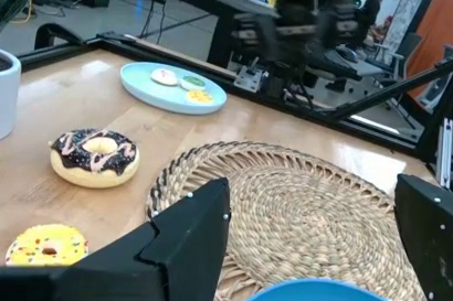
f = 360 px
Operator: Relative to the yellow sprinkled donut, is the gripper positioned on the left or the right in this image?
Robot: right
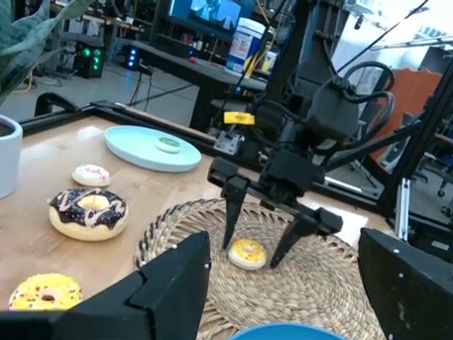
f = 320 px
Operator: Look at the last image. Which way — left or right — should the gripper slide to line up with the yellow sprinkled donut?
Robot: left
